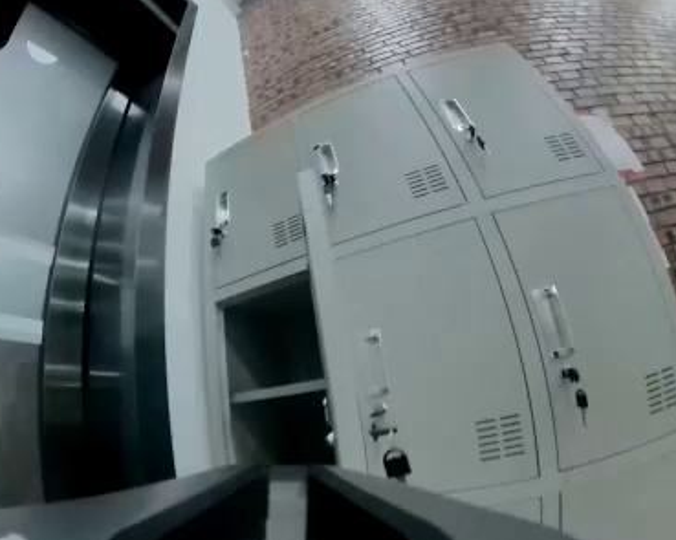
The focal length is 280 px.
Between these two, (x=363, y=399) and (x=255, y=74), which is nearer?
(x=363, y=399)

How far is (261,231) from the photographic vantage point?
0.612 m

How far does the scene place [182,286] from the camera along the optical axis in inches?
23.69

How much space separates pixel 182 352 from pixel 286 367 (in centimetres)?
29.6

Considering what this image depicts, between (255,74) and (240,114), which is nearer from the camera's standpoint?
(240,114)

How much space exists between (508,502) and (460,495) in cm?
7.4

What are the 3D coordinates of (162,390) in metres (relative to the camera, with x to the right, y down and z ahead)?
(-0.319, 0.211, 0.405)

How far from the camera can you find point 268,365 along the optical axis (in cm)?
65.8

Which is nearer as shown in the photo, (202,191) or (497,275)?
(497,275)

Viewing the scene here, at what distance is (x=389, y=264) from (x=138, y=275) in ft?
1.553

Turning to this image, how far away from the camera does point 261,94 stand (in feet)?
5.126

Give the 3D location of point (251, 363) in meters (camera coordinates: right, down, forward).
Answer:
(-0.202, 0.218, 0.604)

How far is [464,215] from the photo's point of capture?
0.478 m

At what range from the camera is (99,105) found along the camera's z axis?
708 mm

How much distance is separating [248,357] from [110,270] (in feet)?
1.244

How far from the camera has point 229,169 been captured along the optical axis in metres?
0.738

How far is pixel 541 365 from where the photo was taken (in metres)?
0.354

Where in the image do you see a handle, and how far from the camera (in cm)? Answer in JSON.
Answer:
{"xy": [372, 363], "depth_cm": 43.3}

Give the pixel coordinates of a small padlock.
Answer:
[389, 462]
